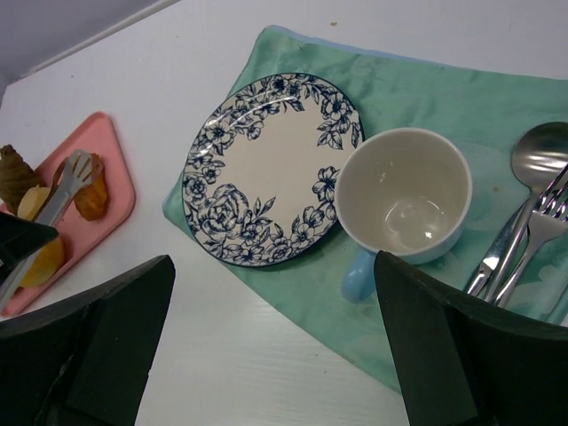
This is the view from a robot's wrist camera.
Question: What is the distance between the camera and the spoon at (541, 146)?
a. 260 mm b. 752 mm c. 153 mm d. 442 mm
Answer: a.

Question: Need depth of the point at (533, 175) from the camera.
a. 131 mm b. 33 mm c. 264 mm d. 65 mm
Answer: c.

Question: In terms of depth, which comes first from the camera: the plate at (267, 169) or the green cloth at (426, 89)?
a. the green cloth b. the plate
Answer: a.

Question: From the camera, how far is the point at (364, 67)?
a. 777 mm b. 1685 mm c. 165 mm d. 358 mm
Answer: d.

